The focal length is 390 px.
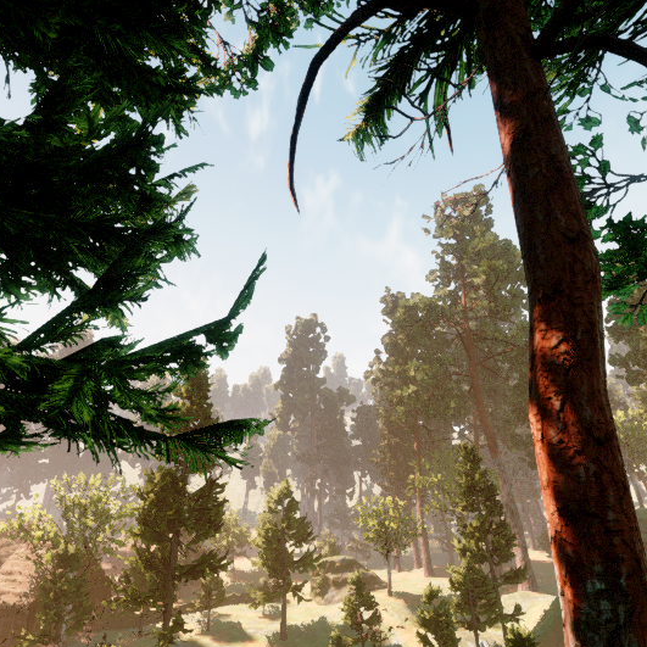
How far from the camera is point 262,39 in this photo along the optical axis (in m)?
6.46

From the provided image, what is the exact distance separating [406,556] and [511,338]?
53.3 metres

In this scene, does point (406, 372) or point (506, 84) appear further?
point (406, 372)

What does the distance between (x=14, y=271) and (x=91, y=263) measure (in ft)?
2.58

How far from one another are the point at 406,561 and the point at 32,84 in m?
86.7

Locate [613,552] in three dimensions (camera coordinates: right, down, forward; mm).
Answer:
(1993, 1601, 2742)

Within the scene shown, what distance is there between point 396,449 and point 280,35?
63466 millimetres

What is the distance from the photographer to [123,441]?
376cm

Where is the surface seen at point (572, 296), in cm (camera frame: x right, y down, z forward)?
(211, -20, 353)

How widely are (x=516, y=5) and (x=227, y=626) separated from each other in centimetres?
4796

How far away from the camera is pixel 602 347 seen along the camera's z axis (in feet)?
11.3

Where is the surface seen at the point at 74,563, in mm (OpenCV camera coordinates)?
(-18679, 18076, 26777)

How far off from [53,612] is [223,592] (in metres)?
16.5

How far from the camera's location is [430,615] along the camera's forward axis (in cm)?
2566

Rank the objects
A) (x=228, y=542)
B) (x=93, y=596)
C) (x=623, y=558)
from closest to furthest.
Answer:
(x=623, y=558), (x=93, y=596), (x=228, y=542)

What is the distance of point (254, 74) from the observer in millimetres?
6761

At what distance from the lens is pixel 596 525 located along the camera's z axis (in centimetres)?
282

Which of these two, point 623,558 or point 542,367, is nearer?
point 623,558

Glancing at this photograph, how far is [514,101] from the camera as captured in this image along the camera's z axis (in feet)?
14.7

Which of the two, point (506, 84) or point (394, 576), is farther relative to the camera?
point (394, 576)

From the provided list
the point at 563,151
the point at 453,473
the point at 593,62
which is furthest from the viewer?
the point at 453,473

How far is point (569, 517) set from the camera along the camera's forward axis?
115 inches

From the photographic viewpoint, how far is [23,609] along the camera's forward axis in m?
30.0
